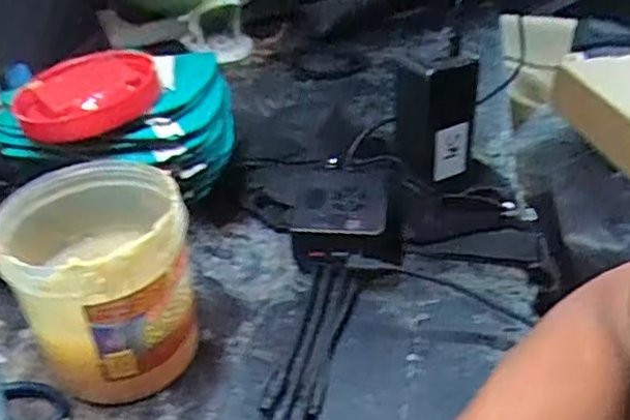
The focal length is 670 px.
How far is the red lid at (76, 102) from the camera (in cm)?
55.1
